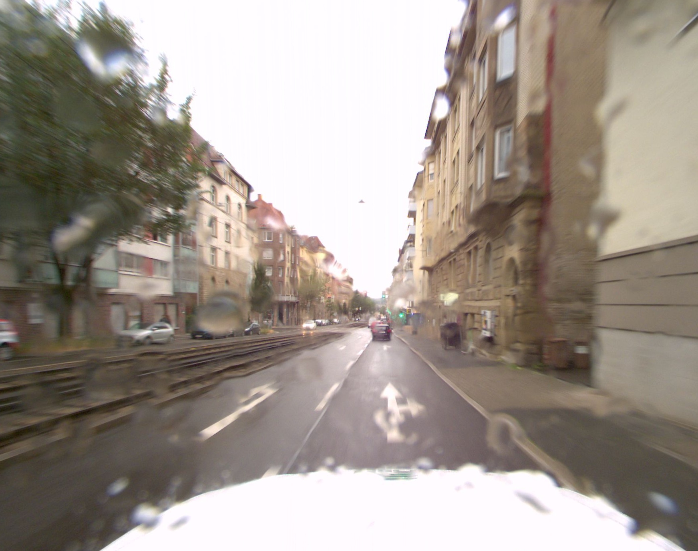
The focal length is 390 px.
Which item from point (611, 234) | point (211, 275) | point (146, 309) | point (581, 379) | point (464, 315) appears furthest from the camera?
point (211, 275)

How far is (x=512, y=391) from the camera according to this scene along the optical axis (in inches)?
294

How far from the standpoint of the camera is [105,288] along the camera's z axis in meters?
27.4

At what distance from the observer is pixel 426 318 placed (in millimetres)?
37421

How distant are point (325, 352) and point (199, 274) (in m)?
27.4

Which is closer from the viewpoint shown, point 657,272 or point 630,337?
point 657,272

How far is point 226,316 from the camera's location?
160 ft

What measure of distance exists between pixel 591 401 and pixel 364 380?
17.1 ft

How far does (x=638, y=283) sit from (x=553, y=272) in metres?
5.23

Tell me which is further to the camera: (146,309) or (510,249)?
(146,309)

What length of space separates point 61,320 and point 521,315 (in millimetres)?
20320

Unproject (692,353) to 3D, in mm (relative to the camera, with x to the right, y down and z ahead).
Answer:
(4603, 1020, 4749)

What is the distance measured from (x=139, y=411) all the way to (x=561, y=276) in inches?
450

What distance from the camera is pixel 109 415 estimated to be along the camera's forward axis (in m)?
6.00

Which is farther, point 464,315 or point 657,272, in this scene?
point 464,315

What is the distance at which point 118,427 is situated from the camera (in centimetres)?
556

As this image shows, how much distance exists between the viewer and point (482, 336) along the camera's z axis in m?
16.4

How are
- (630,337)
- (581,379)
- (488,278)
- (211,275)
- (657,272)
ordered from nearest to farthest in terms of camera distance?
(657,272) → (630,337) → (581,379) → (488,278) → (211,275)

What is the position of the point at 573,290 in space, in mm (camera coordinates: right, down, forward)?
(6975, 466, 11515)

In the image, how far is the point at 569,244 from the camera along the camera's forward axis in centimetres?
1163

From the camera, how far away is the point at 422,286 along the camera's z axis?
144 ft

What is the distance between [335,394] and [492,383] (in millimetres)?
3705

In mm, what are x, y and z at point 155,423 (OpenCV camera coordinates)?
(-2859, 2189, 5783)
